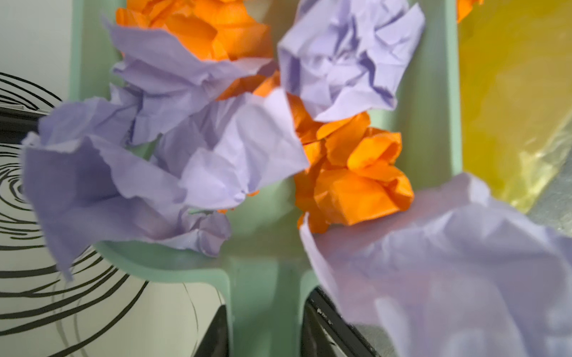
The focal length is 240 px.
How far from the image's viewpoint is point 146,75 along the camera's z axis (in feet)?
0.29

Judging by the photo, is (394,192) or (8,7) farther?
(8,7)

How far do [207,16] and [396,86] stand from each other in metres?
0.08

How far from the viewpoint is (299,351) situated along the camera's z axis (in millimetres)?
76

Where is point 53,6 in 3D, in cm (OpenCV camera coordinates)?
(-26.9, -18.6, 25.4)

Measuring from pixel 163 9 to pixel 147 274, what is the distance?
9.7 cm

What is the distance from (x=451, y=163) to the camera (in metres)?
0.09

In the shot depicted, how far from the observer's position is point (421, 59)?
0.11 metres

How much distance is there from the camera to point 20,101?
0.28 metres

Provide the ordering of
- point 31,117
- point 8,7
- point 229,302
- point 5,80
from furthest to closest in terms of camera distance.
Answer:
point 31,117 > point 5,80 > point 8,7 > point 229,302

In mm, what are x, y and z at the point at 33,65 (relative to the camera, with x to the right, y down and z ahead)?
(-314, -132, 271)

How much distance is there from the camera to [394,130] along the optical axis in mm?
112

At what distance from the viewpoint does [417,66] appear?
108 millimetres

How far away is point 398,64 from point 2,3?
382 mm

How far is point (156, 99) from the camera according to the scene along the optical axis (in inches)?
3.46

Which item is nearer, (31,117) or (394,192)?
(394,192)

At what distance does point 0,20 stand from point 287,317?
1.294 ft

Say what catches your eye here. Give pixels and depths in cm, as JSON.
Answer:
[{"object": "green dustpan", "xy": [439, 72], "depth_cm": 10.0}, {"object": "paper scraps", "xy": [352, 45], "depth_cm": 9.0}]
